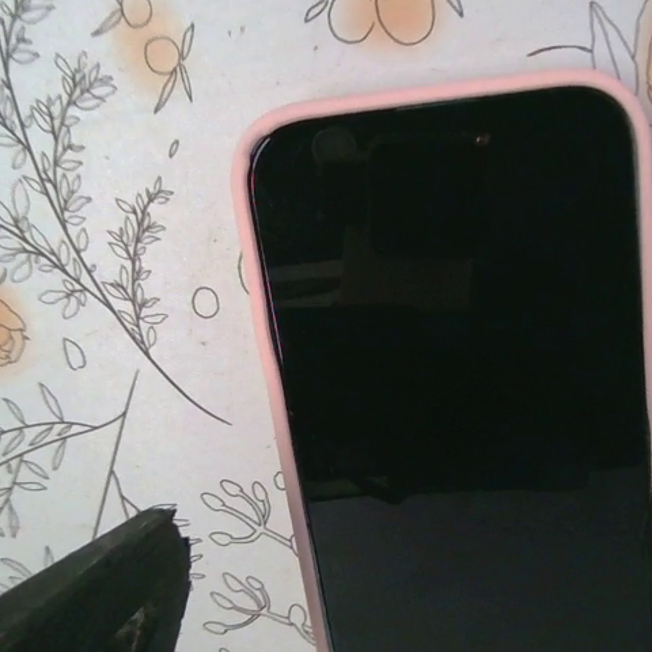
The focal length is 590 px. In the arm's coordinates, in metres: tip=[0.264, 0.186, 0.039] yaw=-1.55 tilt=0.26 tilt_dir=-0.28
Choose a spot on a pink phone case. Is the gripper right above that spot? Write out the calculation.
Pink phone case: at (299, 112)
Where the gripper would land: (418, 464)
Error right in the image ≈ -0.022 m
Error up in the image ≈ 0.071 m
Image right, in the arm's axes = (cos(yaw), sin(yaw)) = (cos(-1.55), sin(-1.55)) = (0.021, -1.000)
Image up, in the arm's axes = (-sin(yaw), cos(yaw)) = (1.000, 0.021)
Move = error right · image right + error up · image up = -0.022 · (0.021, -1.000) + 0.071 · (1.000, 0.021) = (0.071, 0.023) m
Goal = tip + move = (0.264, 0.186) + (0.071, 0.023) = (0.335, 0.209) m
Distance to move = √(0.071² + 0.023²) = 0.075 m
Lined up (within 0.02 m)? 0.075 ≥ 0.02, so no
